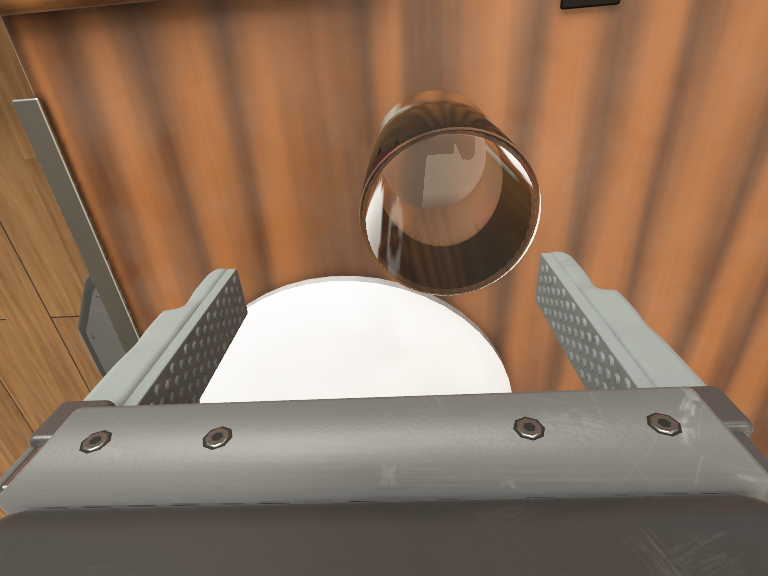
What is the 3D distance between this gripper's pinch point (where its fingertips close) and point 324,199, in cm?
13.6

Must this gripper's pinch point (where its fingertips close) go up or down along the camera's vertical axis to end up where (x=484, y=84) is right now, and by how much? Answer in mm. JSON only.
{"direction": "up", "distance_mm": 113}

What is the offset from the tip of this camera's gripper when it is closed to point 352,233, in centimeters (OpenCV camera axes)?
(-2.3, -3.5, 12.8)

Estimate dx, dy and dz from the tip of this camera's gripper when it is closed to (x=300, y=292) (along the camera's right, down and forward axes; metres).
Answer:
(-0.060, 0.005, 0.140)

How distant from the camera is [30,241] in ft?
3.757

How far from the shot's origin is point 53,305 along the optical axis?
4.073 ft

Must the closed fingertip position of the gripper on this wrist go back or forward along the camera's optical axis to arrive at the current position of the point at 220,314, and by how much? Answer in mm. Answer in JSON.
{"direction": "back", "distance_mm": 19}

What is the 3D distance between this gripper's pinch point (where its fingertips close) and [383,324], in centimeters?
14.5

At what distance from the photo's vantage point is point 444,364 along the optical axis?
32.1 cm

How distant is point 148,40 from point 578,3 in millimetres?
231

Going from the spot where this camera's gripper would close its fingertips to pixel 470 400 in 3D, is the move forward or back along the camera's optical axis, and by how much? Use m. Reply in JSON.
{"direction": "back", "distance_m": 0.089}

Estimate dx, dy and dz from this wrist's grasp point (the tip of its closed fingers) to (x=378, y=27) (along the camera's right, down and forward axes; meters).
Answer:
(-0.004, -0.139, 0.069)

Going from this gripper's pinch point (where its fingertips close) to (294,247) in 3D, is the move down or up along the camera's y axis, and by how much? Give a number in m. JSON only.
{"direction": "up", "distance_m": 0.026}

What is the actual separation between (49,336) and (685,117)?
1.593m

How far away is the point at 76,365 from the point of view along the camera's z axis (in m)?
1.348

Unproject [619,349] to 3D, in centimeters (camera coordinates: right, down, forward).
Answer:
(5.7, 1.5, 10.5)

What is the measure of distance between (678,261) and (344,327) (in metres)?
0.232

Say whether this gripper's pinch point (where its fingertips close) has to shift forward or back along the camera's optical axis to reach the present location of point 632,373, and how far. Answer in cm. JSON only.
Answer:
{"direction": "back", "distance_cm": 6.7}

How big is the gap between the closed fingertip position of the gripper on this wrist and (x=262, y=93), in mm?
159

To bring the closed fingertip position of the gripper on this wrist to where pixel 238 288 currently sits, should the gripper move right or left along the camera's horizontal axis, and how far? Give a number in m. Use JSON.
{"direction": "left", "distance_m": 0.055}
